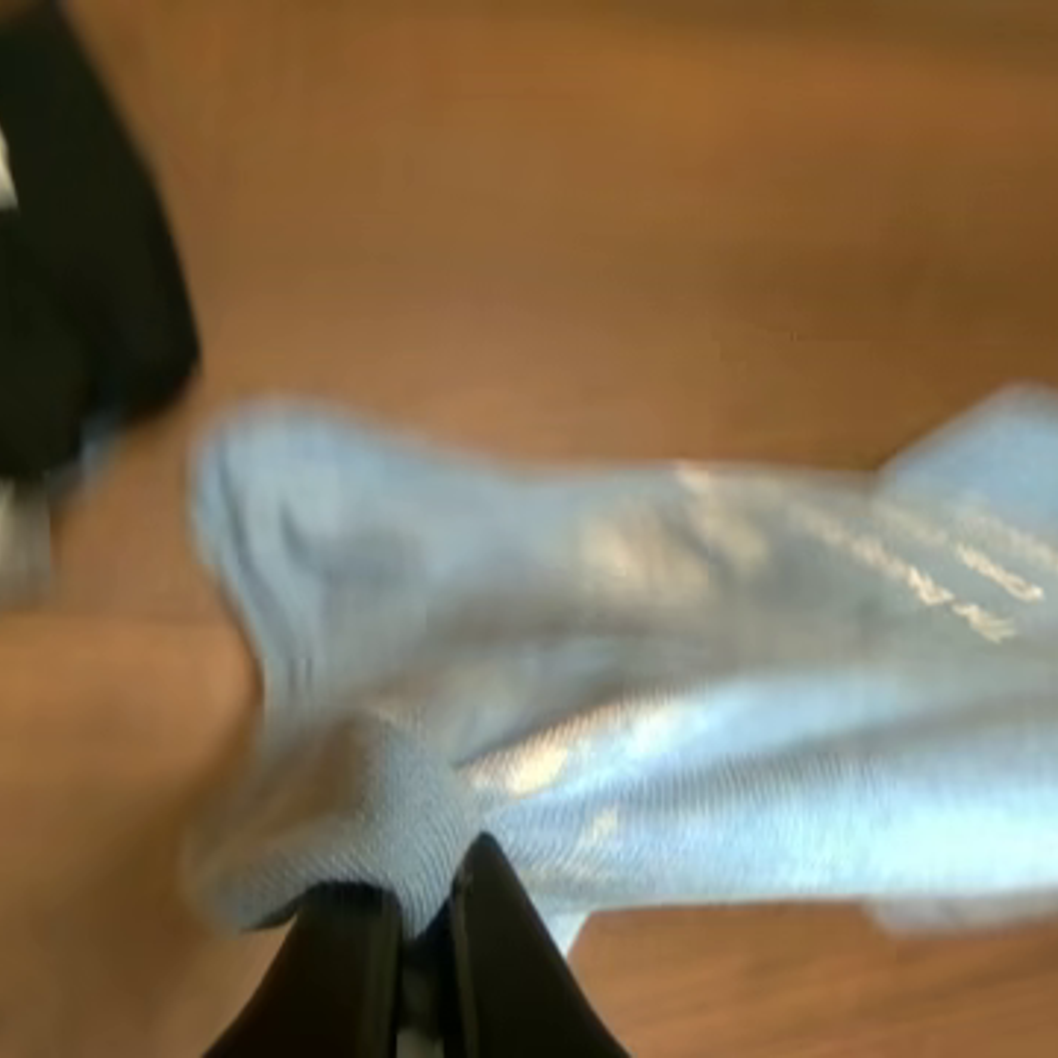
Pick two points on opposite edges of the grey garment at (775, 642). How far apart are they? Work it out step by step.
Actual span ≈ 21.7 cm
Edge pixels: (775, 474), (775, 897)
Apparent span = 897 − 474 = 423 px
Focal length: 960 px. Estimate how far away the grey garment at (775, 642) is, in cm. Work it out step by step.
Distance = focal length × actual span ÷ apparent span = 960 × 21.7 ÷ 423 = 49.2 cm
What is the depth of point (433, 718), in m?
0.437
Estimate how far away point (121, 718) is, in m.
0.433
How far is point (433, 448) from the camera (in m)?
0.489
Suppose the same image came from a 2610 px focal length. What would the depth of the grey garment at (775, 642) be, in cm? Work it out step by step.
Distance = focal length × actual span ÷ apparent span = 2610 × 21.7 ÷ 423 = 133.9 cm
